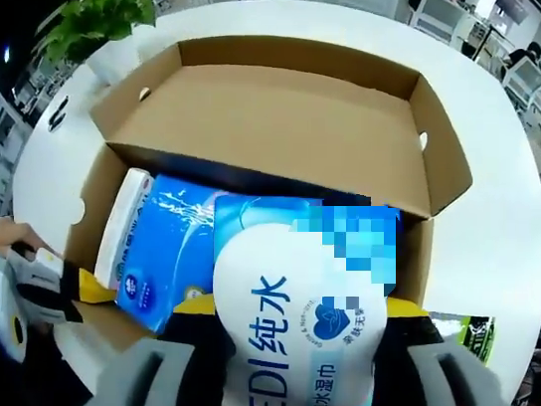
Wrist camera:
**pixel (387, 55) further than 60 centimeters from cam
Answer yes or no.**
no

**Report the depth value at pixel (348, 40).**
33.1 centimeters

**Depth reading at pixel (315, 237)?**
8.0 centimeters

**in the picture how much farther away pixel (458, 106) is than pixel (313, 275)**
17.2 centimeters

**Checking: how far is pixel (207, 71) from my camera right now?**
20.3 centimeters

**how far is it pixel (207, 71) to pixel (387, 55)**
36.5 centimeters

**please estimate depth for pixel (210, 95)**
17.5 centimeters

